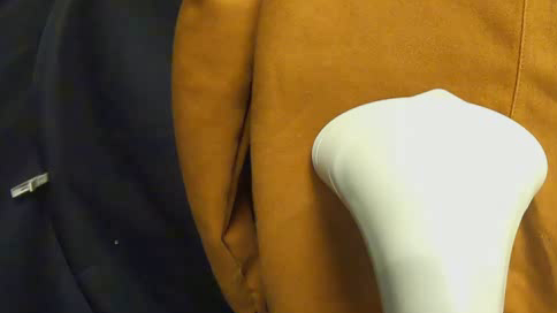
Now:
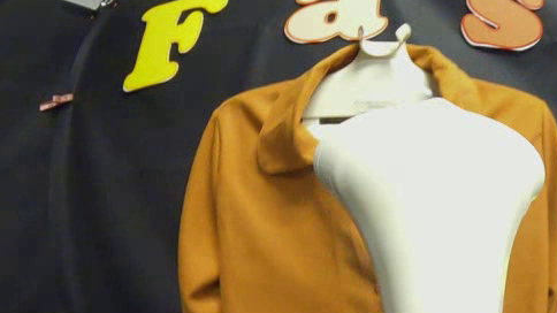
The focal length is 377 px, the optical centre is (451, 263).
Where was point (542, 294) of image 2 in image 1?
out of view
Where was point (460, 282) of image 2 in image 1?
moved
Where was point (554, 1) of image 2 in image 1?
out of view
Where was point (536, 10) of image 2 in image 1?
out of view
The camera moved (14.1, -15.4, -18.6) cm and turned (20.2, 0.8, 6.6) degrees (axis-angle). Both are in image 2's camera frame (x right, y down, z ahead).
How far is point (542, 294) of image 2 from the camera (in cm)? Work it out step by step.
In image 1: out of view, so can't triangulate
Depth ≈ 39.7 cm
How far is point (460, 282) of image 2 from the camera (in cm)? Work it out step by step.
In image 1: it moved, so can't triangulate
Depth ≈ 11.2 cm
